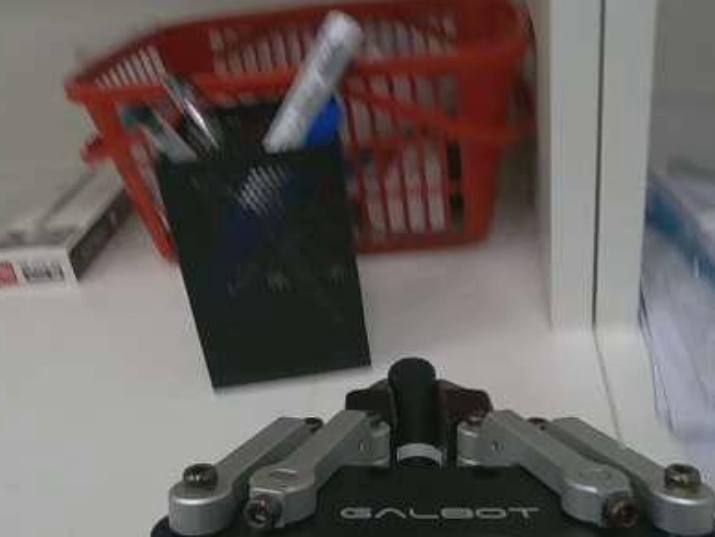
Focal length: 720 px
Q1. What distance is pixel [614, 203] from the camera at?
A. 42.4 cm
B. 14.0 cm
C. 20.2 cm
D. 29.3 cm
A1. D. 29.3 cm

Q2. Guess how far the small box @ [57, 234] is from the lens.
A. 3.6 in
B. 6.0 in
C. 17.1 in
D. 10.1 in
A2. C. 17.1 in

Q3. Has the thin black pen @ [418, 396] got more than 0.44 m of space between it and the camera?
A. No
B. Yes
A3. A. No

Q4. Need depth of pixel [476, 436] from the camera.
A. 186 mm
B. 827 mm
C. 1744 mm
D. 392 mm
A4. A. 186 mm

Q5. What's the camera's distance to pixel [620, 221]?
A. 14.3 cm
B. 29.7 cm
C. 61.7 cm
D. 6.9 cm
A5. B. 29.7 cm

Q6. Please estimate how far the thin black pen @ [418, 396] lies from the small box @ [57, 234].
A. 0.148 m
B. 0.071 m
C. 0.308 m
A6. C. 0.308 m

